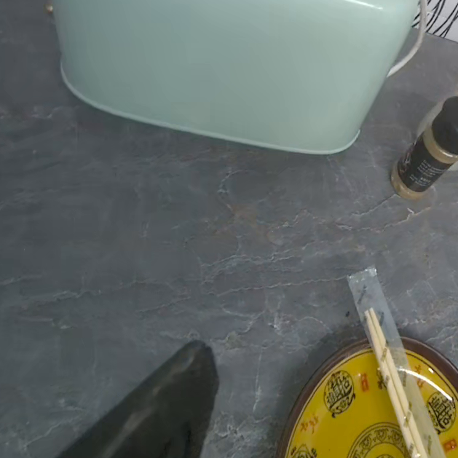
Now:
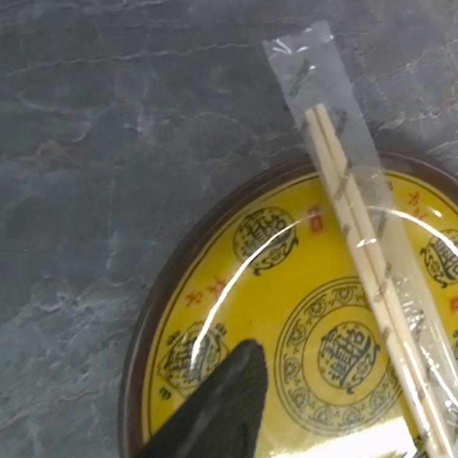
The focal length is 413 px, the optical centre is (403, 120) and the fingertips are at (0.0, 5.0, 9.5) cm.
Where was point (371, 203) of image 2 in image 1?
[398, 366]
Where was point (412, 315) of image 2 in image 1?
[425, 439]
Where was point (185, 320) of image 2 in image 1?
[298, 441]
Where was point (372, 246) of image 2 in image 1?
[400, 391]
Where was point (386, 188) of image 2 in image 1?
[405, 359]
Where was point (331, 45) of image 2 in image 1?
[375, 277]
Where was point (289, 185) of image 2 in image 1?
[353, 356]
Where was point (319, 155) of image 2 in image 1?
[372, 335]
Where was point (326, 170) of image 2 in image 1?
[375, 344]
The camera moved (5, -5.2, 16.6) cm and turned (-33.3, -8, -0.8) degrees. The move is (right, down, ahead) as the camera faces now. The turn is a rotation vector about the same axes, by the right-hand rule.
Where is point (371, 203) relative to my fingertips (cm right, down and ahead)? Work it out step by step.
Match in image 1: (398, 366)
Lens distortion: small, but non-square pixels can throw off triangulation
Estimated depth ≈ 15.2 cm
Right of the camera ≈ -1.2 cm
Down from the camera ≈ 2.8 cm
From the fingertips = (right, down, depth) − fingertips = (-1.2, 2.8, 15.2) − (0.0, 5.0, 9.5) = (-1.2, -2.2, 5.7) cm
Between the fingers? no
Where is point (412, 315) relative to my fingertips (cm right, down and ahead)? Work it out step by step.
Match in image 1: (425, 439)
Lens distortion: small, but non-square pixels can throw off triangulation
Estimated depth ≈ 15.2 cm
Right of the camera ≈ 0.3 cm
Down from the camera ≈ 6.7 cm
From the fingertips = (right, down, depth) − fingertips = (0.3, 6.7, 15.2) − (0.0, 5.0, 9.5) = (0.3, 1.7, 5.7) cm
Between the fingers? no
